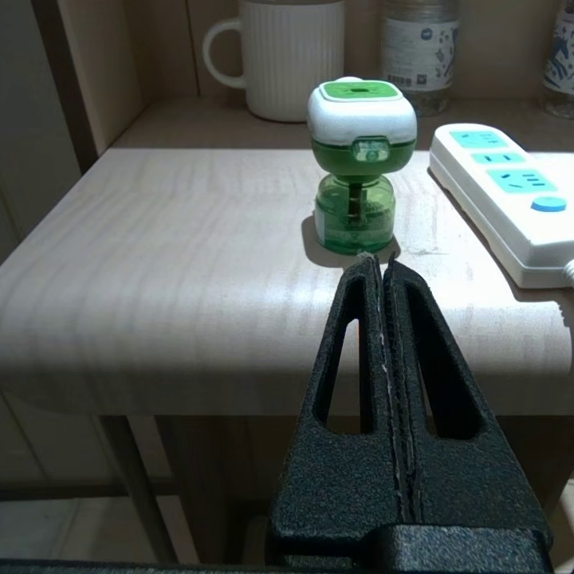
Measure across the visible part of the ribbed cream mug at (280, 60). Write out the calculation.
Physical size ≈ 12.3 cm
Endpoints: (204, 60), (343, 60)
Size in pixels = 343 - 204 = 139 px
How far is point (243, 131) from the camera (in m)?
0.449
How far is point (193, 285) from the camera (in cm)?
26.8
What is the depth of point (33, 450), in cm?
97.9
